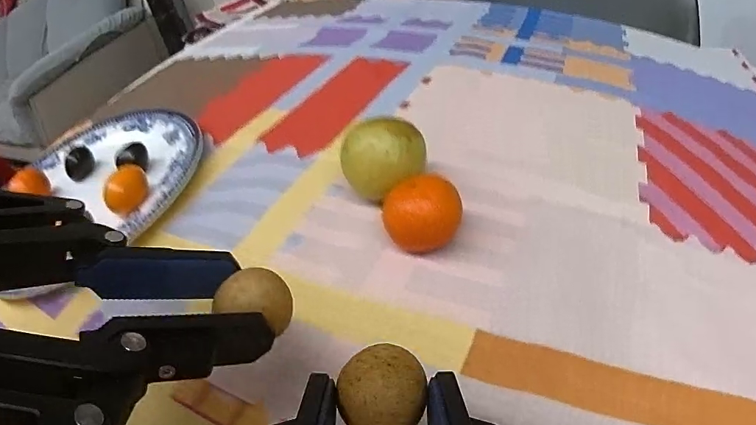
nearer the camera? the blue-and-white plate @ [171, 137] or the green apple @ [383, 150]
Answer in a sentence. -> Weighing the blue-and-white plate @ [171, 137] against the green apple @ [383, 150] for camera distance, the nearer is the green apple.
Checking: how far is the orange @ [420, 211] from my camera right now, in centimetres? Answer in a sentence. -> The distance from the camera to the orange @ [420, 211] is 22cm.
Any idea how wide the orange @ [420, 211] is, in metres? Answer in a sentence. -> From the image, the width of the orange @ [420, 211] is estimated at 0.04m.
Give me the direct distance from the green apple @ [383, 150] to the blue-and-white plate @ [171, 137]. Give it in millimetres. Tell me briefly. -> Straight-line distance, the green apple @ [383, 150] to the blue-and-white plate @ [171, 137]: 203mm.
